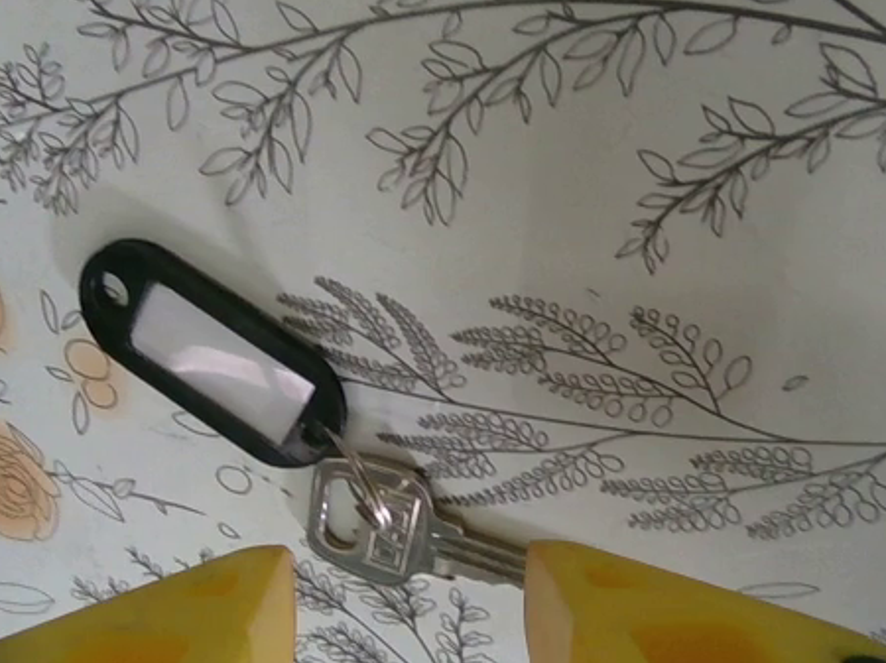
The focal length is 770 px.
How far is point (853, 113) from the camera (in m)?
0.083
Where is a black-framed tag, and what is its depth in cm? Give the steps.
Position in the image: (156, 313)
Edge pixels: (86, 263), (325, 432)
Apparent size = √((325 − 86)² + (432 − 263)²) = 293 px
Real size ≈ 4.6 cm
Distance from the camera = focal length × real size ÷ apparent size = 770 × 4.6 ÷ 293 = 12.1 cm
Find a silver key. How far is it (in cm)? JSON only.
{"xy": [424, 543], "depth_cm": 12.1}
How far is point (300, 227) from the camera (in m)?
0.109
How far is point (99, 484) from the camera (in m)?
0.142
